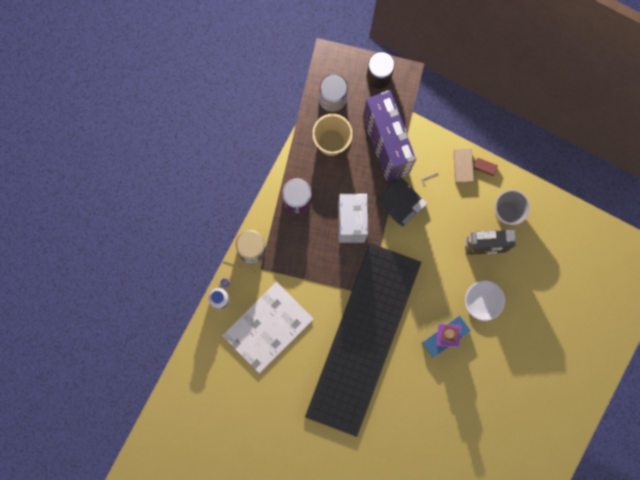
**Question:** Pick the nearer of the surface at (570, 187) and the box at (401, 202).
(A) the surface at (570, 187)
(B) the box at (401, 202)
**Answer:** (B) the box at (401, 202)

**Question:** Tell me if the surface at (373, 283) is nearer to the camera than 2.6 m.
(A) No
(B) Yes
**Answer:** (A) No

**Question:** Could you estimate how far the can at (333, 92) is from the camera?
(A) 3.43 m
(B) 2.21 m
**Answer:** (A) 3.43 m

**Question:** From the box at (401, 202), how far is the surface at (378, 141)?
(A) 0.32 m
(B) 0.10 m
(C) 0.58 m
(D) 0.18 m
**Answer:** (D) 0.18 m

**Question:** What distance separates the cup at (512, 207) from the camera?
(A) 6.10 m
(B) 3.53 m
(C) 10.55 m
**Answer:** (B) 3.53 m

